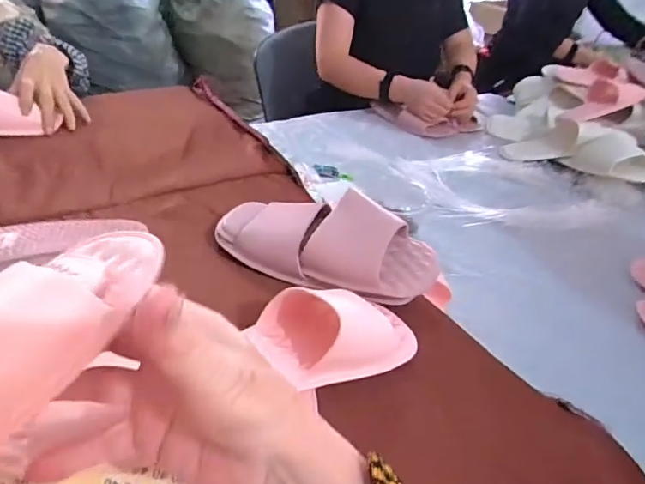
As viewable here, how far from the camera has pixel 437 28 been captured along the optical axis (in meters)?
1.512

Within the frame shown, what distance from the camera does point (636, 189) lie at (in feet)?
3.249

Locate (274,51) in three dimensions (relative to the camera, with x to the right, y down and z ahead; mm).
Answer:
(-145, -580, 1498)

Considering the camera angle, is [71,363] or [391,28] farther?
[391,28]

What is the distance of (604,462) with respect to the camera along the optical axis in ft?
1.191

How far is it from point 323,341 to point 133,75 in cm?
256.2

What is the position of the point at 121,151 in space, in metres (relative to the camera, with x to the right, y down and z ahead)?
(-0.299, -0.135, 0.734)

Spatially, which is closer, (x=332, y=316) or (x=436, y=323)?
(x=332, y=316)

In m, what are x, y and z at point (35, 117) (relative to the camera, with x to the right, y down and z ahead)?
(-0.438, -0.189, 0.754)

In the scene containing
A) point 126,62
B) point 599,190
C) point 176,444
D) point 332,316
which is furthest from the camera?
point 126,62

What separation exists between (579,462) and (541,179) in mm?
745

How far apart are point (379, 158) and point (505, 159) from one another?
0.304 m

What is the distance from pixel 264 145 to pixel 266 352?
0.473 m

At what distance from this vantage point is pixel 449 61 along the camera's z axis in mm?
1524

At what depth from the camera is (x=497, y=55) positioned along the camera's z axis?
205.3cm

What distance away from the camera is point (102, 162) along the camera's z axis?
2.313ft

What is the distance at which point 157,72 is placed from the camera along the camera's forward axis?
258.5cm

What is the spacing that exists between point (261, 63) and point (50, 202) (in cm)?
106.9

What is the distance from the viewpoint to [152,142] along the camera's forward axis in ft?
2.507

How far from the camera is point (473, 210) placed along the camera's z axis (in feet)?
2.873

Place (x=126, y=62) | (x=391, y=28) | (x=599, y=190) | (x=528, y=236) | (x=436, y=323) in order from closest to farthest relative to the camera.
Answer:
(x=436, y=323) → (x=528, y=236) → (x=599, y=190) → (x=391, y=28) → (x=126, y=62)

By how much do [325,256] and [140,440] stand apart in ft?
0.913

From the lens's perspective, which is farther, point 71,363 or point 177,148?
point 177,148
